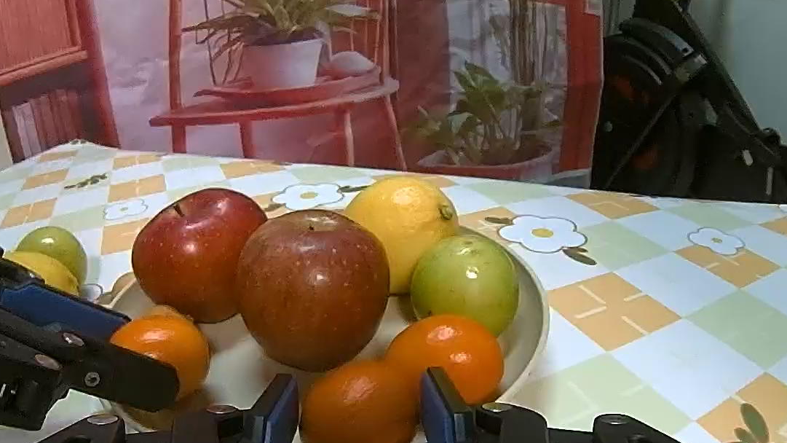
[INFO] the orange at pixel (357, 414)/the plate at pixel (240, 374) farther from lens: The plate.
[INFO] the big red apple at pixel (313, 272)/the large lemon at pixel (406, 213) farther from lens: The large lemon.
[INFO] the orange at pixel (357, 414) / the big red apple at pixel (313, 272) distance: 6.8 centimeters.
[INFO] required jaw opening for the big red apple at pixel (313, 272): 5.7 centimeters.
